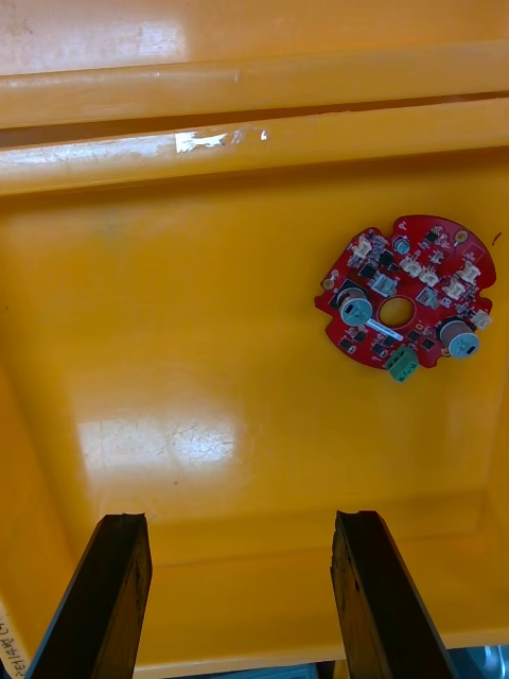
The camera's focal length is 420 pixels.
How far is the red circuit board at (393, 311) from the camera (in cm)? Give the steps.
Actual size ≈ 8.9 cm
Edges: (358, 360), (458, 225)
Size in the image = √((458 - 358)² + (360 - 225)²) = 168 px
Depth = focal length × actual size / size in the image = 420 × 8.9 / 168 = 22.2 cm
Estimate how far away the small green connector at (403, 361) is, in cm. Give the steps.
Actual size ≈ 1.8 cm
Edges: (391, 374), (414, 352)
Size in the image = √((414 - 391)² + (374 - 352)²) = 32 px
Depth = focal length × actual size / size in the image = 420 × 1.8 / 32 = 23.6 cm
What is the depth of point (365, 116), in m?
0.140
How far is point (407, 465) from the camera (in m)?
0.279
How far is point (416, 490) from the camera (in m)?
0.288
